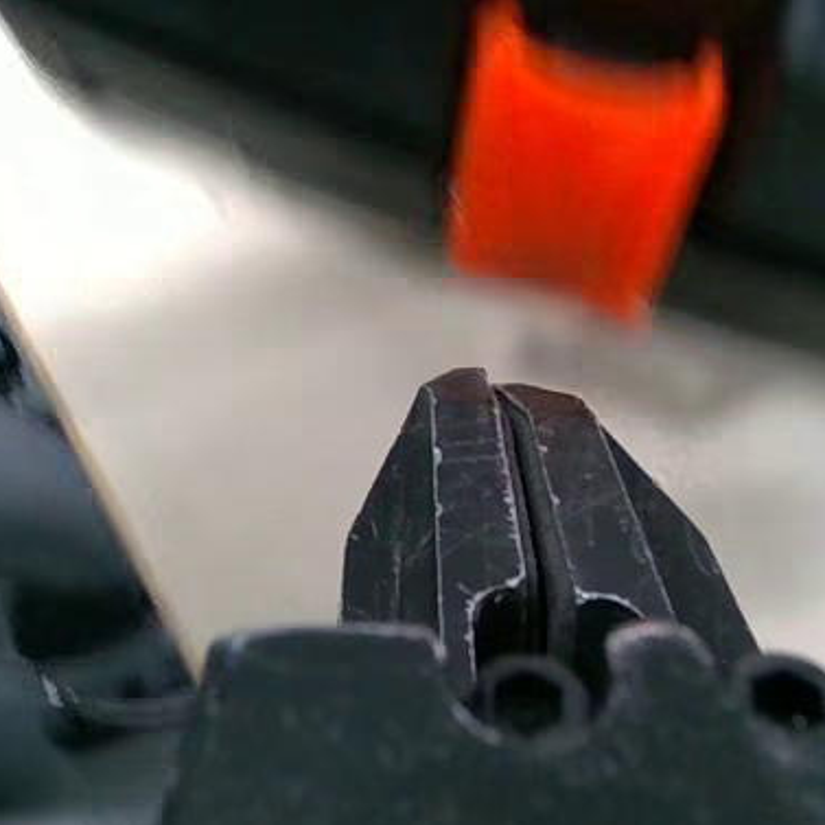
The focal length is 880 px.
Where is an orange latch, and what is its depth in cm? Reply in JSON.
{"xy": [585, 154], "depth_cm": 10.5}
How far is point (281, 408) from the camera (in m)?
0.14
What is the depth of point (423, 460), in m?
0.07
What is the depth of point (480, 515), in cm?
6.8
